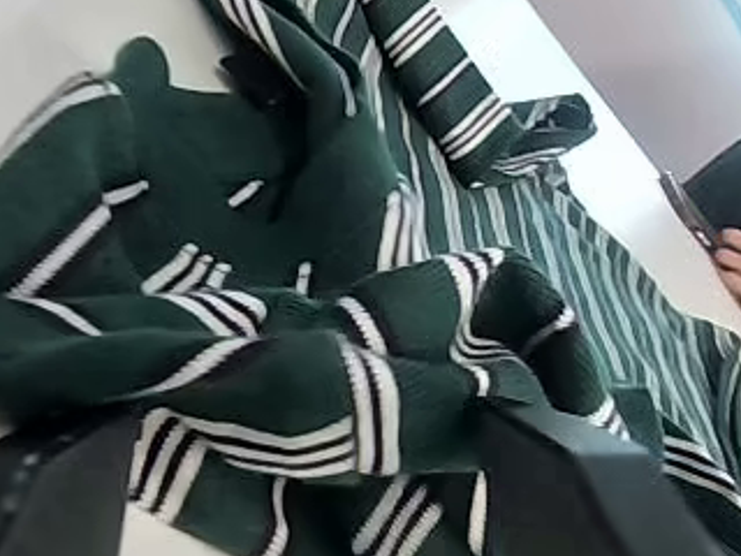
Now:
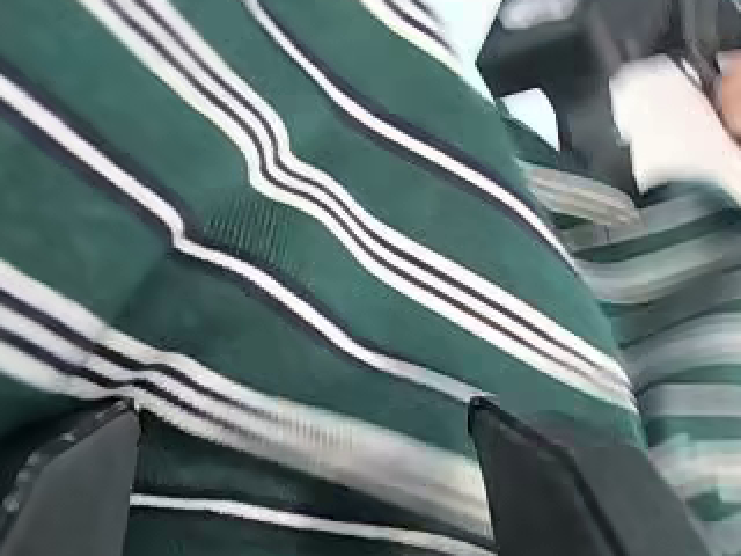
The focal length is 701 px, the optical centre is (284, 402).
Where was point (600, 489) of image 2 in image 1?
on the gripper
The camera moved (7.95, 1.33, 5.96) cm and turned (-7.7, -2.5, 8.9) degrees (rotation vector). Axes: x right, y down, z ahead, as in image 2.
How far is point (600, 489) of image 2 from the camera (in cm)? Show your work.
Match in image 1: it moves with the camera, so can't triangulate
Depth ≈ 6.8 cm
